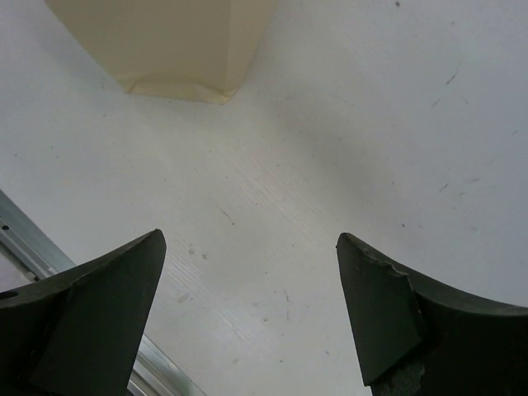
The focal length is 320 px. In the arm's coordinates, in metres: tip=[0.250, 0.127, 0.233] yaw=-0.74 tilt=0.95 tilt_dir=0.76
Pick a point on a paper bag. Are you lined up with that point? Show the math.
Paper bag: at (187, 49)
Spot straight below the gripper: (238, 228)
Error right in the picture ≈ -0.045 m
Error up in the picture ≈ 0.138 m
Picture right, in the arm's axes = (cos(yaw), sin(yaw)) = (cos(-0.74), sin(-0.74)) = (0.738, -0.674)
Picture up, in the arm's axes = (-sin(yaw), cos(yaw)) = (0.674, 0.738)
Move = error right * picture right + error up * picture up = -0.045 * (0.738, -0.674) + 0.138 * (0.674, 0.738) = (0.060, 0.132) m
Goal = tip + move = (0.250, 0.127) + (0.060, 0.132) = (0.310, 0.259) m
Length of the move = sqrt(0.060^2 + 0.132^2) = 0.145 m
Lined up (within 0.02 m)? 0.145 >= 0.02, so no
